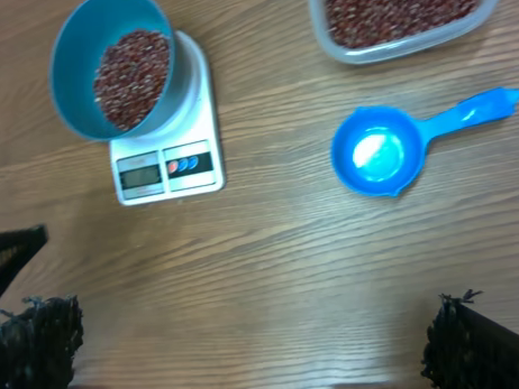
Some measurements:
Exercise: find the lateral displacement from the fingertips to the blue scoop at column 381, row 140. Give it in millimetres. No need to be exact.
=> 124 right
Lateral offset, tool tip to the blue bowl at column 119, row 11 in millimetres? No need to be exact.
=> 166 left
how much further does the gripper need to advance to be level with the scale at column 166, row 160
Give it in millimetres. No need to be exact. Just the number.
=> 359
how far is the blue scoop at column 381, row 140 in front of gripper along the direction its pointing
Give it in millimetres. No need to be exact. Just the number.
=> 293
Left or right of the gripper: the scale?
=> left
Along the approach direction, how far must the gripper still advance to reach the blue bowl at column 119, row 11 in millimetres? No need to be exact. Just the number.
=> 395
